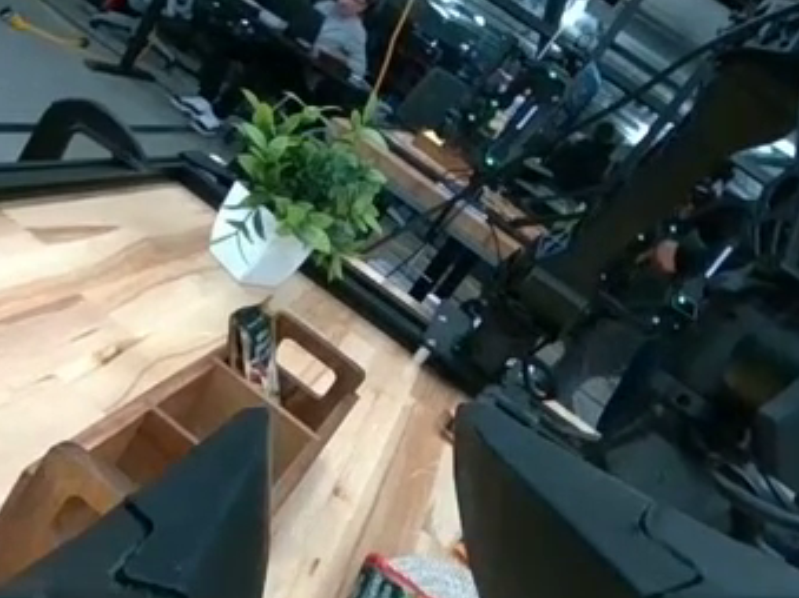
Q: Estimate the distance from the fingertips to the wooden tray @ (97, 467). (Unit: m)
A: 0.170 m
